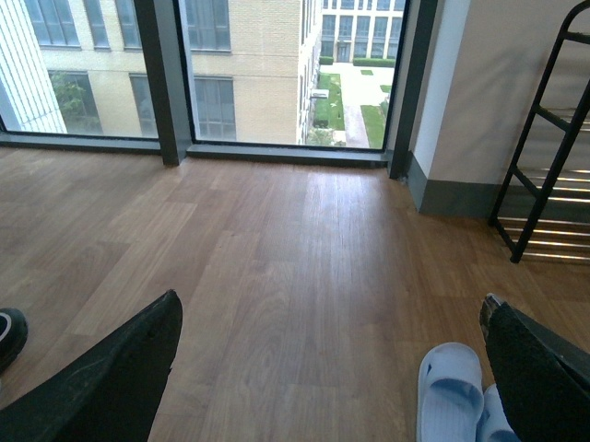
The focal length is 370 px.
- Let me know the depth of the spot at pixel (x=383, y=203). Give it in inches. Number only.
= 45.3
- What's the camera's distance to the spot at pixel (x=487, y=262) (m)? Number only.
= 0.907
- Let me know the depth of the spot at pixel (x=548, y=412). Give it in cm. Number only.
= 7.5
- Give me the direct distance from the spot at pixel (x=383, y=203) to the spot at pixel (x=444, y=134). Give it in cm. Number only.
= 27.7
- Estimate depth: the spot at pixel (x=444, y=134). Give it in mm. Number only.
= 974
